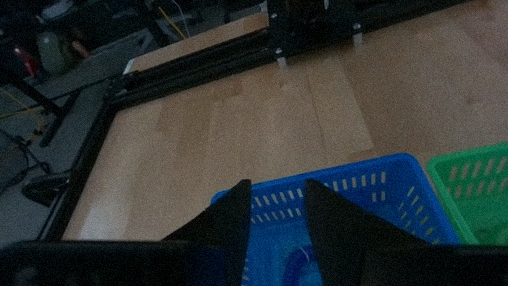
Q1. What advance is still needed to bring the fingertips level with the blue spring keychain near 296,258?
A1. roughly 67 mm

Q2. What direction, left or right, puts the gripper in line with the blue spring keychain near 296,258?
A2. right

